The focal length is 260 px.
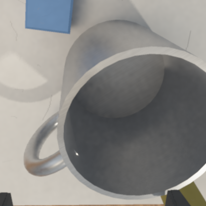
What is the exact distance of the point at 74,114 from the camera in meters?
0.177

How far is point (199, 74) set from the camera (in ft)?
0.427

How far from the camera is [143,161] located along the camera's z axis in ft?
0.532

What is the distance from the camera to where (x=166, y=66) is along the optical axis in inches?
7.79

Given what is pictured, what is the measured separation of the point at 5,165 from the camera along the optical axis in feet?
0.757

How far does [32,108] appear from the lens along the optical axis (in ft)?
0.690

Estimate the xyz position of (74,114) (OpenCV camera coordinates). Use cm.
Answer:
(-2.0, 0.8, 17.7)

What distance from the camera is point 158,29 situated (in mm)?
195

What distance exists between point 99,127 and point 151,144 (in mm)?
43

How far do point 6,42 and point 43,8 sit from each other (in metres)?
0.050

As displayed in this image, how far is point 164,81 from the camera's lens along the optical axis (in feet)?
0.668

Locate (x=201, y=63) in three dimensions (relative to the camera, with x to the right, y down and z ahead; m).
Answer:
(0.041, -0.016, 0.110)

